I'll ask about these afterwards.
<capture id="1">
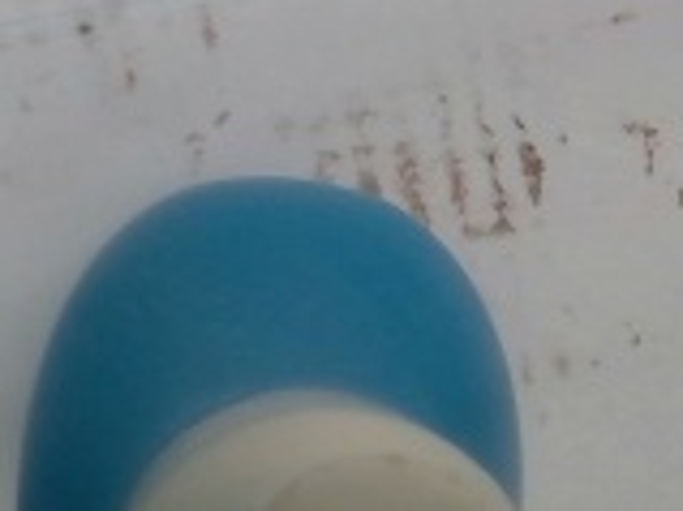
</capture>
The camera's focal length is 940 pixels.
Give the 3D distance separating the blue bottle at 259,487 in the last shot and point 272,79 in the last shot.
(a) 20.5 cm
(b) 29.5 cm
(a)
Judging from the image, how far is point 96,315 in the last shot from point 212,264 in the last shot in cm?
1.2 cm.
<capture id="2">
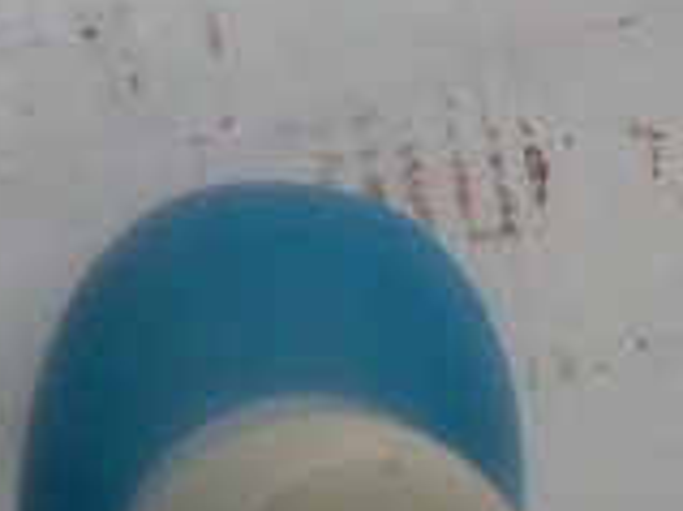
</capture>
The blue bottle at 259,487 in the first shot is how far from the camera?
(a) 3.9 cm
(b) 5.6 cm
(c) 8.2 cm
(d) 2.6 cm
(b)
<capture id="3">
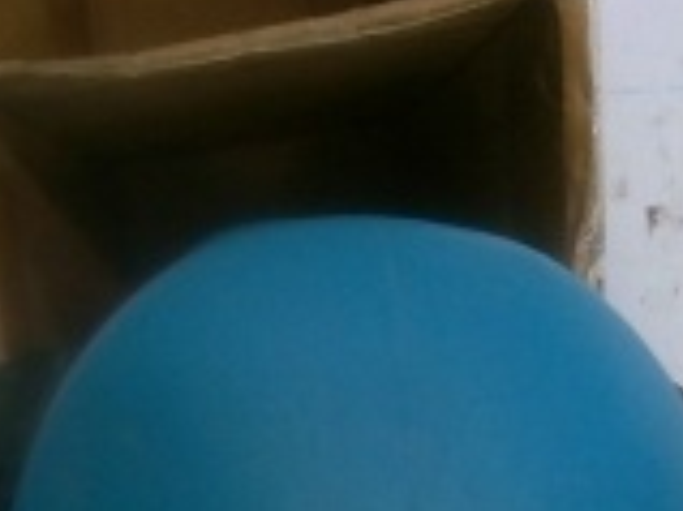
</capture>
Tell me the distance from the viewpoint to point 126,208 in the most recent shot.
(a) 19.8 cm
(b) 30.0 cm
(b)
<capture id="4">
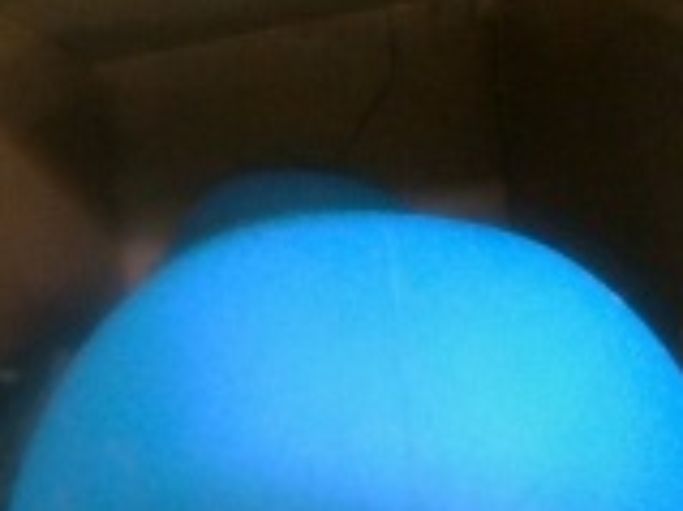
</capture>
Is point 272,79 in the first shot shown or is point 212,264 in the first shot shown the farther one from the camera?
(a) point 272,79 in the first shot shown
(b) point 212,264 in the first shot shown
(a)
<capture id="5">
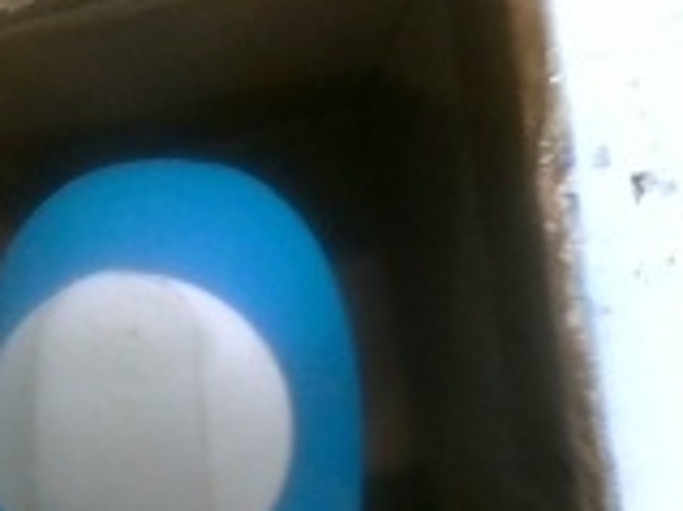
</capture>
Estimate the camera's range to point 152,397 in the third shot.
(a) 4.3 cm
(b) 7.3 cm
(b)
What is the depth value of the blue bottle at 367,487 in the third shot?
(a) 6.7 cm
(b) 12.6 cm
(a)
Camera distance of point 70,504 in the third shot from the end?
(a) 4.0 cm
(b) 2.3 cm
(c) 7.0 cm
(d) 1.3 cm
(c)
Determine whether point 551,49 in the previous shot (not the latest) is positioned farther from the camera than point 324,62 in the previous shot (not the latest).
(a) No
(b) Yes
(a)
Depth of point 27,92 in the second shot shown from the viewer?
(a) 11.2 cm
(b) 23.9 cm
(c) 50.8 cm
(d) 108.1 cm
(b)
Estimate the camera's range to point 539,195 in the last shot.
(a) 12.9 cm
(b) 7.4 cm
(a)
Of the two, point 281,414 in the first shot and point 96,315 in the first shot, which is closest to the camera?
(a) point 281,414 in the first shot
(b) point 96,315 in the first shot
(a)
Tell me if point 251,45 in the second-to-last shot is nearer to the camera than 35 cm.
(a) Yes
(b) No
(a)
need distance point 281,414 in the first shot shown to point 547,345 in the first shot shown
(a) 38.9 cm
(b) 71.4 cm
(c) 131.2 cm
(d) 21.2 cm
(d)
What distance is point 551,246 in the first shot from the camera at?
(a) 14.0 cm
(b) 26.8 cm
(b)
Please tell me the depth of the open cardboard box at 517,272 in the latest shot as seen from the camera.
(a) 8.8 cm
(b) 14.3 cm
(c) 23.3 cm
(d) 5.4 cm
(b)
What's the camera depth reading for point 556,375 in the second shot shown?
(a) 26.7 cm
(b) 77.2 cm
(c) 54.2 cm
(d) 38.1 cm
(a)
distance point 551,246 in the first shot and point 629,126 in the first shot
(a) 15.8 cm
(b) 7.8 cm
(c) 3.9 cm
(c)
